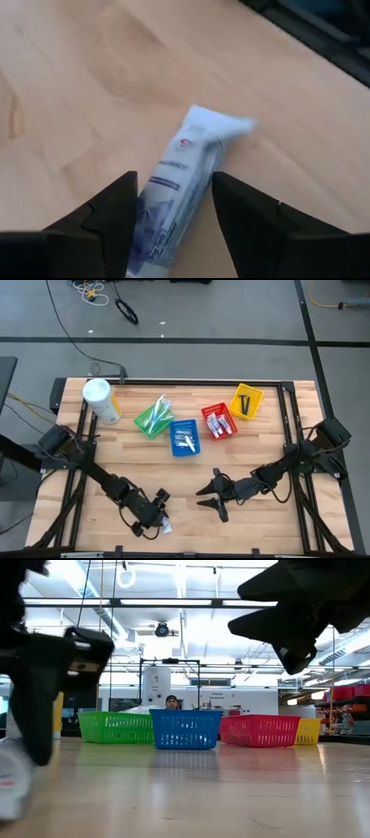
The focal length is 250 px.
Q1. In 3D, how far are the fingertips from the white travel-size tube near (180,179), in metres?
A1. 0.006 m

